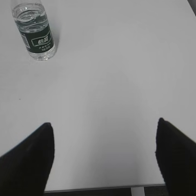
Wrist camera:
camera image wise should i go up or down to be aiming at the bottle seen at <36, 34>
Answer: Up.
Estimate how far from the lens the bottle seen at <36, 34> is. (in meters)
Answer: 0.386 m.
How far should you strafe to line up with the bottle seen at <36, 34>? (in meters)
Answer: Left: 0.126 m.
